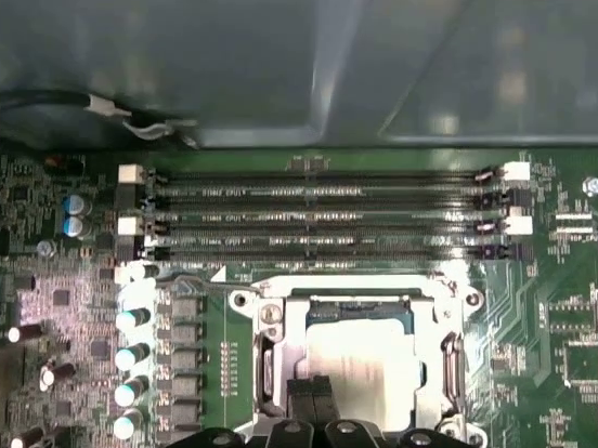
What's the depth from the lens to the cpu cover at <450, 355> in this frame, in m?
Roughly 0.169 meters from the viewpoint.
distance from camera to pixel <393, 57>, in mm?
I'd estimate 106 millimeters.
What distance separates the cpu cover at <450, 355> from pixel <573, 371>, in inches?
About 2.1 inches, straight-line.
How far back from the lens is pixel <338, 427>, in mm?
The depth is 112 millimeters.
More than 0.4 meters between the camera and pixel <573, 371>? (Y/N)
N.
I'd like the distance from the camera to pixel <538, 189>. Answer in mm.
181 millimeters.
